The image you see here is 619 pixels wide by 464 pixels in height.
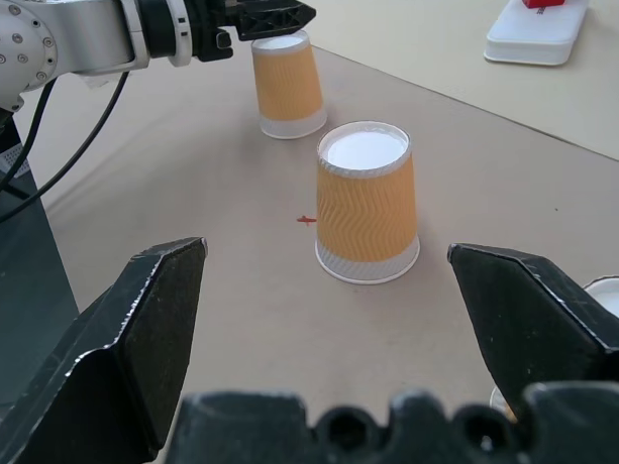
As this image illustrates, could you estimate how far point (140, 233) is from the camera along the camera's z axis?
0.313 meters

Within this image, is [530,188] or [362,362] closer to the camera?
[362,362]

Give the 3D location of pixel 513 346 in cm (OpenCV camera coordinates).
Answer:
(4.0, 2.2, 7.8)

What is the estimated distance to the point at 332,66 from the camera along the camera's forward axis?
49.6 centimetres

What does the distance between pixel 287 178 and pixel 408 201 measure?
0.137 m

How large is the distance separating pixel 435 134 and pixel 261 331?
23.9cm

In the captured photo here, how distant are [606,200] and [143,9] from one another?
357 mm

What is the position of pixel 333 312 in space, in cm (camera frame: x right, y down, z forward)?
(1.5, 4.8, 24.2)

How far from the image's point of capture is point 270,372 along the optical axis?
0.218 meters

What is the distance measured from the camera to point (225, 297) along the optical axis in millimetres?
258

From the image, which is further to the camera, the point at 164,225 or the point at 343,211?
the point at 164,225

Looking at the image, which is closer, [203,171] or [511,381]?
[511,381]

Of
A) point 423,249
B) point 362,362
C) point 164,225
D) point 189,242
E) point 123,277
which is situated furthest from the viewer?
point 164,225

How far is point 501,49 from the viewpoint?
431 millimetres

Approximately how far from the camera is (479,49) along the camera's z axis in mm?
473

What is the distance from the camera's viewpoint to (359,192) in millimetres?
220

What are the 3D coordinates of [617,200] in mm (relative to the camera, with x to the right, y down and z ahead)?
(212, -22, 277)

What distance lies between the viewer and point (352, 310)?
0.242 metres

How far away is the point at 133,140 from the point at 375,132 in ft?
0.975

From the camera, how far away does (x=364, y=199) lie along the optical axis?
0.724ft

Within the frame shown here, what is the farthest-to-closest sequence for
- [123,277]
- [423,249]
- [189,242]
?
[423,249] → [189,242] → [123,277]

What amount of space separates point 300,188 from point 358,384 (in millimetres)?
173

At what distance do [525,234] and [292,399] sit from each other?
26.1 cm
